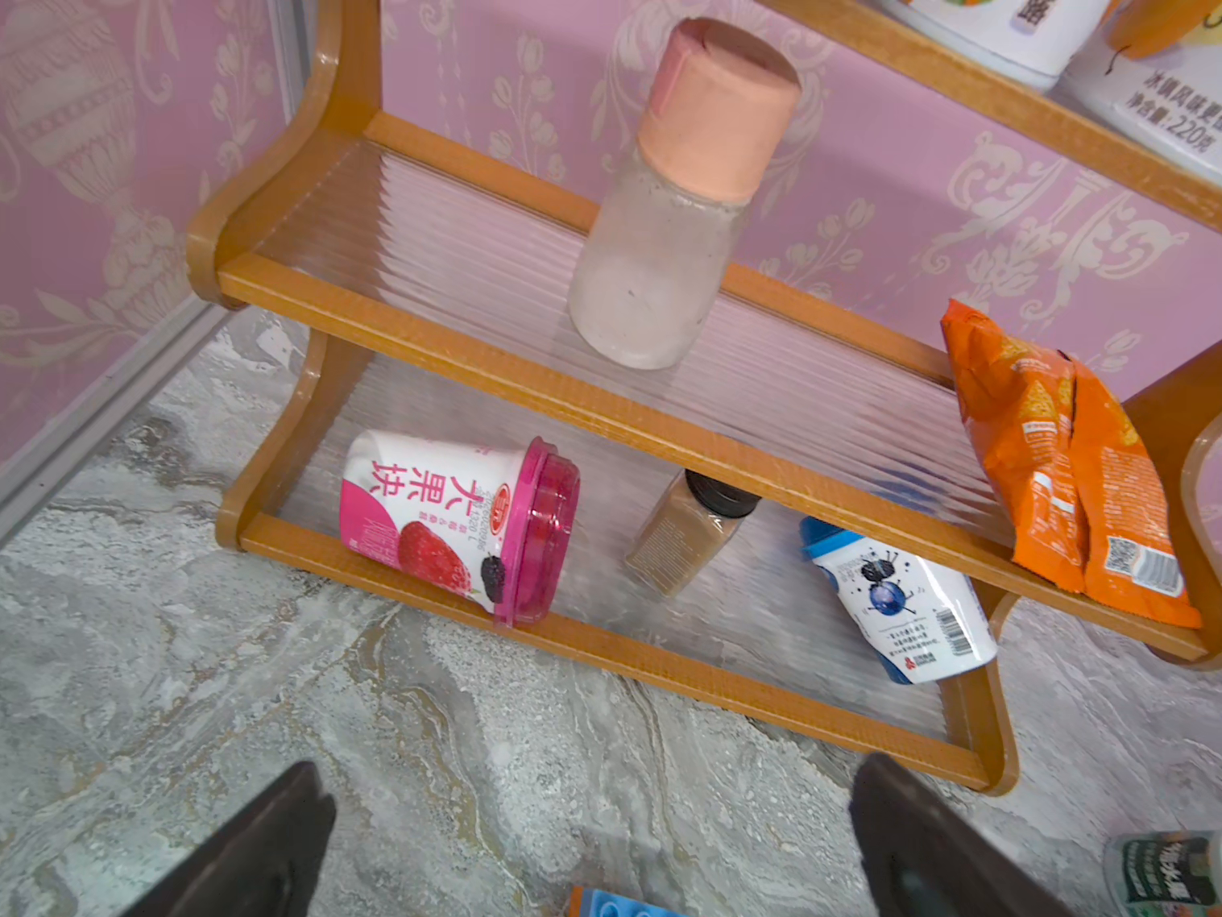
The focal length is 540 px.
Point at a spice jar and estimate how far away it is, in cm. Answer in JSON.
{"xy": [703, 508], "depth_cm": 28.7}
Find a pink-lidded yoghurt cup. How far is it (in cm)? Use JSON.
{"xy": [461, 515], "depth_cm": 26.5}
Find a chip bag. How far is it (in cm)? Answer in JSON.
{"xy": [1132, 566], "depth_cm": 26.3}
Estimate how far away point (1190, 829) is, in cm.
40.0
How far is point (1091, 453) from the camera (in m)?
0.27
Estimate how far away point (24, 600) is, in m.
0.27
